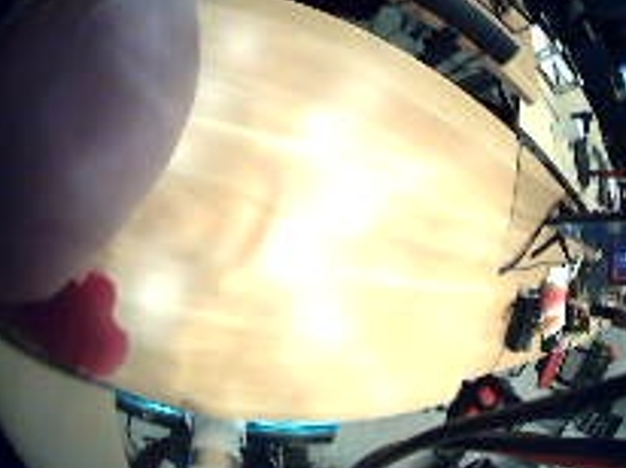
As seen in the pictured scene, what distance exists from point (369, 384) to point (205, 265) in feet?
1.204

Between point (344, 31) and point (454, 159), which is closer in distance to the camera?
point (344, 31)

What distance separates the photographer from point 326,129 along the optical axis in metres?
0.329

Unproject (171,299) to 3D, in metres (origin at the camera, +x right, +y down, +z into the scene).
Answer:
(-0.216, 0.100, 0.317)

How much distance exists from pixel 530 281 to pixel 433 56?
0.968 metres

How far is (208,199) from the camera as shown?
313mm

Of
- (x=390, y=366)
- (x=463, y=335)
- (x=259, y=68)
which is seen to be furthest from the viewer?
(x=463, y=335)

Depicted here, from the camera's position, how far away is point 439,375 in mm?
432

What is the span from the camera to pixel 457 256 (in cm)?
40.0

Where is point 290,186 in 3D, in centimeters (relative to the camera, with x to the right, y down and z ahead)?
(-3.5, -6.8, 33.2)

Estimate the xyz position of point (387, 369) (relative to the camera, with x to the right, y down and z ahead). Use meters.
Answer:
(0.135, 0.273, 0.399)

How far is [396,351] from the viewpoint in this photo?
39.7 cm

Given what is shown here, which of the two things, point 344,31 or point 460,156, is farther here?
point 460,156

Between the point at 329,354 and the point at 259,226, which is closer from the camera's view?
the point at 259,226

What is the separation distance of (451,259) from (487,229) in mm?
129

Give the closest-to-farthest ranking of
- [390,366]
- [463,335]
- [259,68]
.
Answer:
[259,68], [390,366], [463,335]

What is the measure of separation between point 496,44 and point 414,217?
405 millimetres

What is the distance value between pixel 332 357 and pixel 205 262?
0.258m

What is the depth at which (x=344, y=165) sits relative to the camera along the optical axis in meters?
0.342

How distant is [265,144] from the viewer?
1.041ft

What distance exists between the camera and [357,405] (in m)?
0.397

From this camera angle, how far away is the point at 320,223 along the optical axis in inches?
13.61

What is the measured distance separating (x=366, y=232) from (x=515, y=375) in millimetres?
2923
